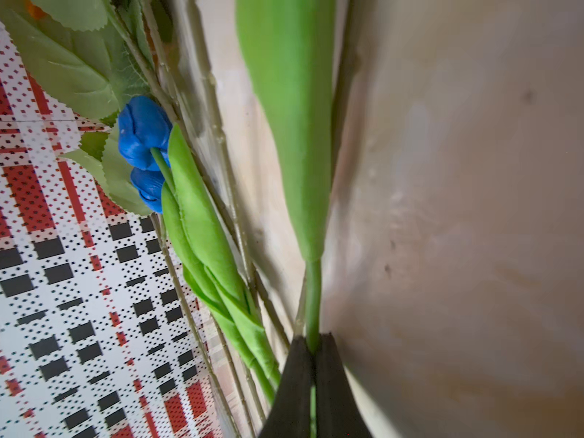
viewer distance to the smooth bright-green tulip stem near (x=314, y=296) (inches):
3.3
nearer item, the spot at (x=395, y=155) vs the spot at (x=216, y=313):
spot at (x=395, y=155)
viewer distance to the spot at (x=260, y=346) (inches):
4.9
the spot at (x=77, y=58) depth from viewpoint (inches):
7.5
